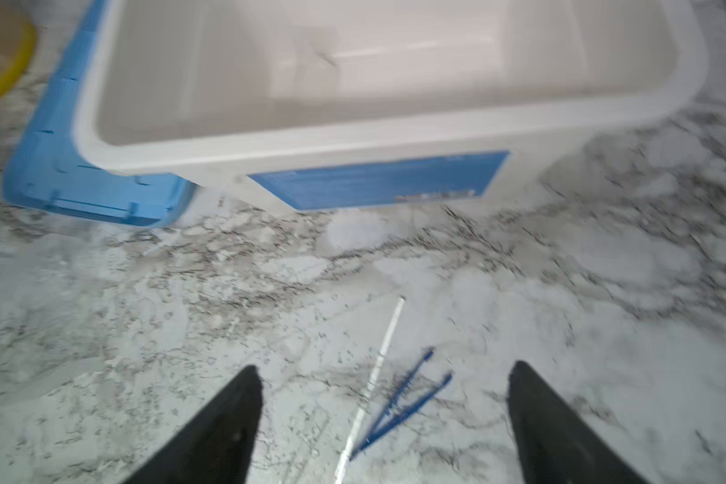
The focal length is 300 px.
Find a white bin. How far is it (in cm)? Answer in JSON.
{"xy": [283, 63], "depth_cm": 37.7}
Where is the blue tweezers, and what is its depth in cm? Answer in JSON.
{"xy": [380, 429], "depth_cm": 26.2}
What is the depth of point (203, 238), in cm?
33.0
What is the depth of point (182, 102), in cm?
22.7
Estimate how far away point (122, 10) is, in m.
0.189
